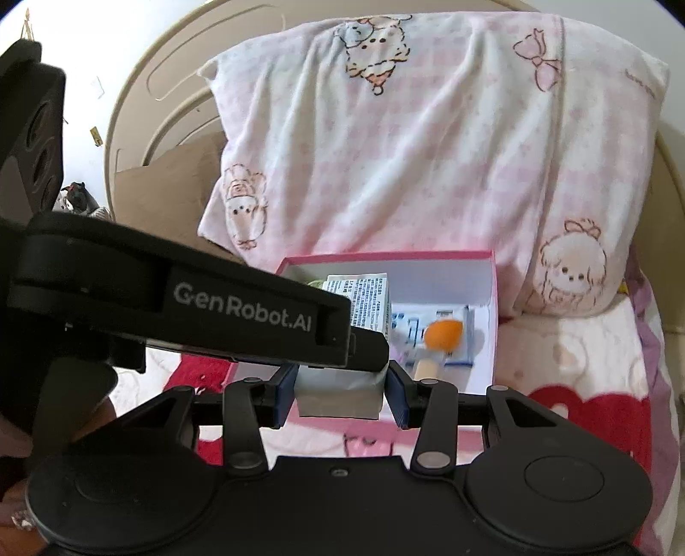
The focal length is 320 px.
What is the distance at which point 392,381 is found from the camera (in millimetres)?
117

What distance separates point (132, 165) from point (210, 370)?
0.69m

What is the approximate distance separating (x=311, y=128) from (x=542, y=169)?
27.7 centimetres

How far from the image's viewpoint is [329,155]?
14.75 inches

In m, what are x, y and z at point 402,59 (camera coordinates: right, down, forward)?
(0.071, -0.267, 0.277)

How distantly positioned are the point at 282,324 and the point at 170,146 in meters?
0.79

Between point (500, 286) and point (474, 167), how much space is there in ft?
0.47

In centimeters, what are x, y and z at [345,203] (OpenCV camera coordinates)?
(0.9, -12.5, 40.7)

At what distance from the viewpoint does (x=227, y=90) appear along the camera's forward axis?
1.211ft

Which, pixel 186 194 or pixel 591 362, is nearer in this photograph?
pixel 591 362

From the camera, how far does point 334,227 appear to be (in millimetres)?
431

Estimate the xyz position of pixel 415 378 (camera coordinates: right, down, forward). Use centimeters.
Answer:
(8.6, 8.8, 34.1)

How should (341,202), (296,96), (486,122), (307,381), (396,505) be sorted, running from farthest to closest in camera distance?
(341,202) → (296,96) → (486,122) → (307,381) → (396,505)

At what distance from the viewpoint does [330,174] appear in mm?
389

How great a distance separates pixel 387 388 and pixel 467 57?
0.33m

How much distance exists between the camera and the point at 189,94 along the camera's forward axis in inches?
20.03

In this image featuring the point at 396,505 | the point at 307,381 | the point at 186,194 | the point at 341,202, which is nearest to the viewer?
the point at 396,505

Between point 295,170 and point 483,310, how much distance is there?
309 millimetres

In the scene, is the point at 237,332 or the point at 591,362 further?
the point at 591,362

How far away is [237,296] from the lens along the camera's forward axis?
0.207ft

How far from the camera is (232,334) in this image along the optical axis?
62 mm

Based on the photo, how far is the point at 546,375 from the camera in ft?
1.01
